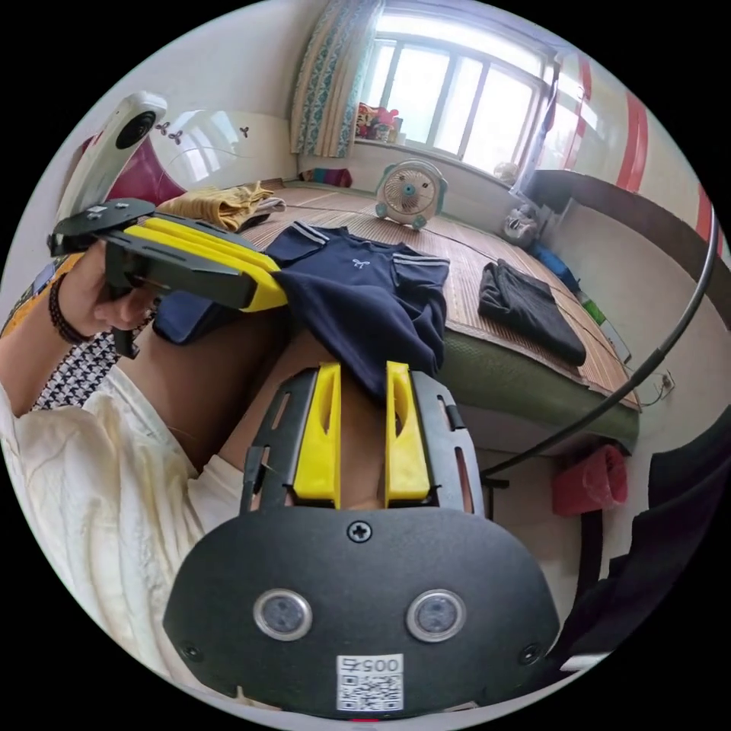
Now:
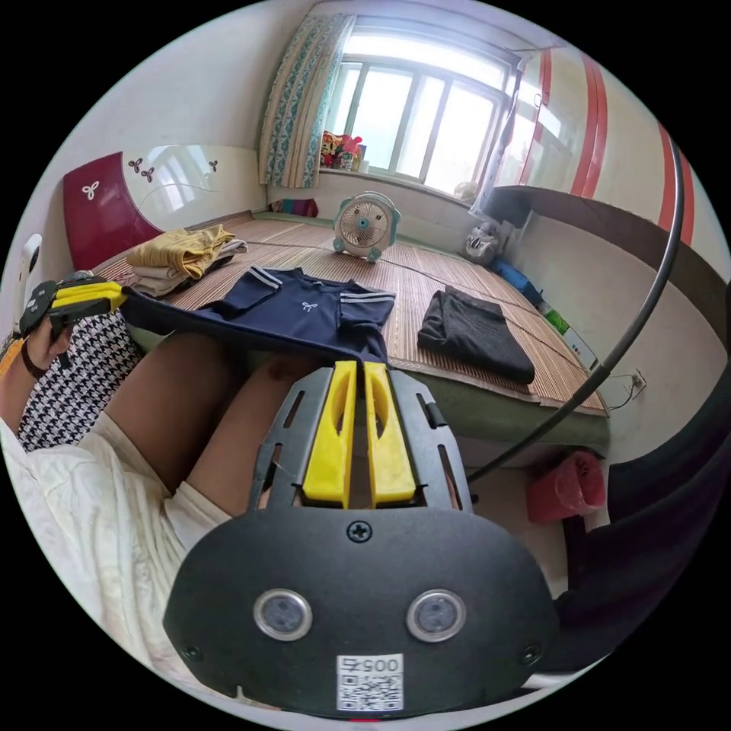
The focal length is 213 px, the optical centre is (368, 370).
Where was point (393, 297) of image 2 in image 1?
[447, 263]
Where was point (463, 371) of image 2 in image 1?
[524, 344]
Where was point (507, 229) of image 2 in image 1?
[546, 214]
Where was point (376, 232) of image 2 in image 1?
[422, 200]
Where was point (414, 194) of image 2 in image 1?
[452, 170]
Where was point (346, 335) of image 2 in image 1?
[407, 295]
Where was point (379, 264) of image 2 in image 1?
[423, 233]
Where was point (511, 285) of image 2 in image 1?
[550, 270]
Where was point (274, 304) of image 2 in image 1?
[321, 260]
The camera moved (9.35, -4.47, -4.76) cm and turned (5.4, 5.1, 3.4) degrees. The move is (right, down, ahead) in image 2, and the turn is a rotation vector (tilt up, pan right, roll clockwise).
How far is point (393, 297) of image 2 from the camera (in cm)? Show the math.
Same point in image 1: (447, 263)
Lens distortion: too large to triangulate
Depth ~ 69.1 cm
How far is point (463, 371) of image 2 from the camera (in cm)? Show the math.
Same point in image 1: (524, 344)
Lens distortion: too large to triangulate
Depth ~ 53.4 cm
